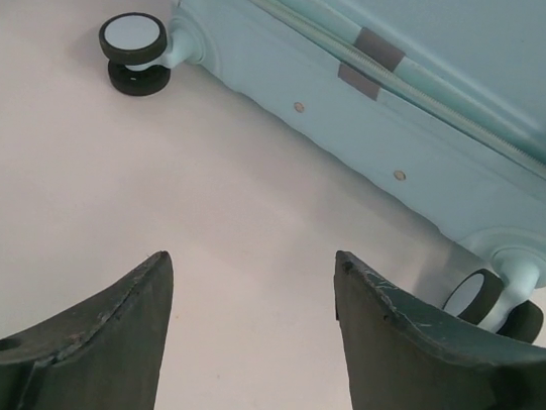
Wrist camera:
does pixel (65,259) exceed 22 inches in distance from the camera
no

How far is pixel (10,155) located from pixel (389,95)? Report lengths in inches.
11.3 inches

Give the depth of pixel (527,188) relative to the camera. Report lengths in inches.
11.2 inches

